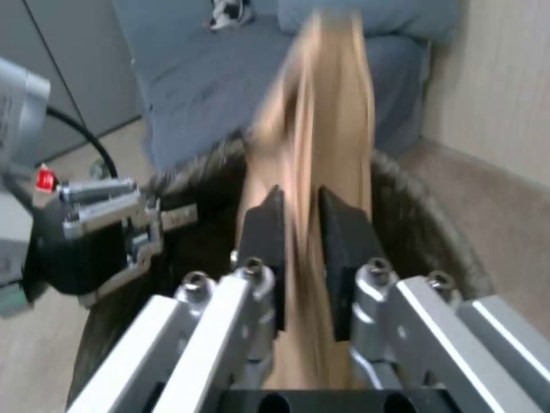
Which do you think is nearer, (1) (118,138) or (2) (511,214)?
(2) (511,214)

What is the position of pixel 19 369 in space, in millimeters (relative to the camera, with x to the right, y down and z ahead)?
(-627, 298, 679)

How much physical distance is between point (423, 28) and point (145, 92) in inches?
32.57

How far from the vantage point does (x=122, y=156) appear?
4.873 feet

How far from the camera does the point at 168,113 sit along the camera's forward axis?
71.9 centimetres

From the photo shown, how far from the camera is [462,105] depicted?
0.789 m

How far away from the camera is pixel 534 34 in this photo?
0.594m

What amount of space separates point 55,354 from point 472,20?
3.938 feet

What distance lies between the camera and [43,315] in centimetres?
78.7

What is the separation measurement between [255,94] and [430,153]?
574 millimetres

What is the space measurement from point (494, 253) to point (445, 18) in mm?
434

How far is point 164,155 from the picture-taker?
22.19 inches

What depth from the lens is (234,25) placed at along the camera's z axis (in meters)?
1.375

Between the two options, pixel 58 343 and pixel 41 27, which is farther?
pixel 41 27

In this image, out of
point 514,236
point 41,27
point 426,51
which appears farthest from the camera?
point 41,27

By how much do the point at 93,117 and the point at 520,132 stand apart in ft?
6.499

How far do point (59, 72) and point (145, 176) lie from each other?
74.7 cm

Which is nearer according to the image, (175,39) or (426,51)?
(426,51)

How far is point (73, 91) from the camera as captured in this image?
1.562m

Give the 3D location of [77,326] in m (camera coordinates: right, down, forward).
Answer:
(-0.523, 0.237, 0.730)

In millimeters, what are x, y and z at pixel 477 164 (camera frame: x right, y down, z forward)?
(581, -91, 792)

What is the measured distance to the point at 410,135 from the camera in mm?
856

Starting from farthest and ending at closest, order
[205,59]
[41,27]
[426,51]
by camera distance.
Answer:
[41,27] → [205,59] → [426,51]
